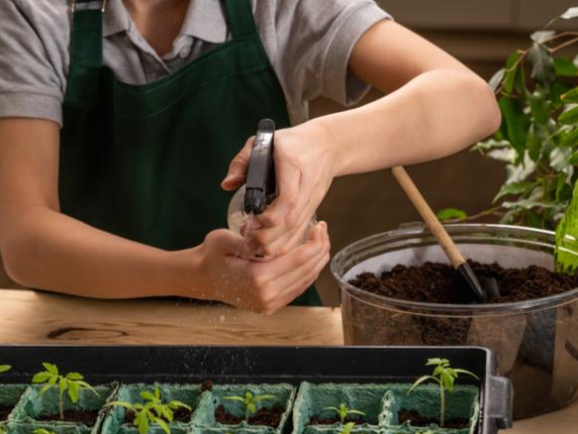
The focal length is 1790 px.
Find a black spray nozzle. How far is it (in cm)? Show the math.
Pixel: (260, 169)
Edge pixels: (255, 214), (266, 119)
Span in the image = √((266 - 255)² + (214 - 119)²) = 96 px
True span ≈ 8.9 cm
Distance = focal length × true span / span in the image = 1790 × 8.9 / 96 = 165.9 cm
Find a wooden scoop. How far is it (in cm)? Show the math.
Pixel: (445, 240)
Edge pixels: (393, 166), (489, 299)
Span in the image = √((489 - 393)² + (299 - 166)²) = 164 px
True span ≈ 17.2 cm
Distance = focal length × true span / span in the image = 1790 × 17.2 / 164 = 187.7 cm
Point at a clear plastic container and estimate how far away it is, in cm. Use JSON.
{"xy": [500, 327], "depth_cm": 174.7}
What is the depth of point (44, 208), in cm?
212.0
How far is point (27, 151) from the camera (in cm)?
214.5
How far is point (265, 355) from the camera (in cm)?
171.7
